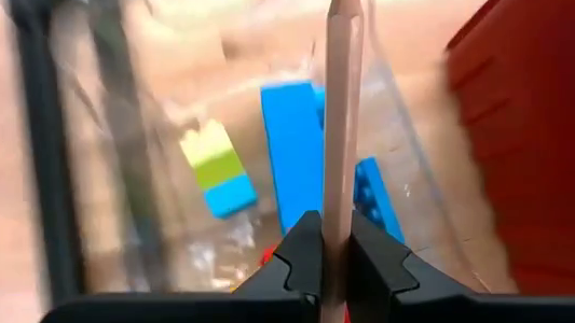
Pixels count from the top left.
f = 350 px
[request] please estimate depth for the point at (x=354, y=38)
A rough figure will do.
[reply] 3 inches
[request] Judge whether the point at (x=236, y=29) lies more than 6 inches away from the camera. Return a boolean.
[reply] true
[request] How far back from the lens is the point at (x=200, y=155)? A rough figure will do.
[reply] 10 inches
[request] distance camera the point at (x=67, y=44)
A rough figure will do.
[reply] 11 inches
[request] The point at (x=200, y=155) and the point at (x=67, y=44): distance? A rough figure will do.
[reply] 6 inches
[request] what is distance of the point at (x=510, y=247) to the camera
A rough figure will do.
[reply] 11 inches
